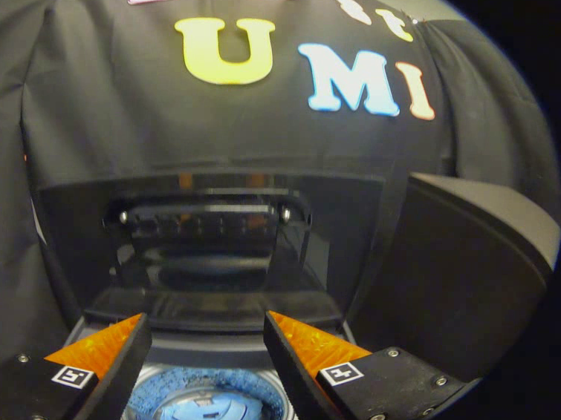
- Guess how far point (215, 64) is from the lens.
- 23.9 inches
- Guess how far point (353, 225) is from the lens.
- 9.3 inches
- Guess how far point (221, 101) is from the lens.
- 25.8 inches
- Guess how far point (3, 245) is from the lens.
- 11.1 inches
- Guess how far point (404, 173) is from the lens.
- 34.6 inches
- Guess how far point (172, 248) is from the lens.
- 8.5 inches
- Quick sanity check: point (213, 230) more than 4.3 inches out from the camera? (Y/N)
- Y
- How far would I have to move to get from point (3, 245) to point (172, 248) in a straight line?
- 21.4 inches
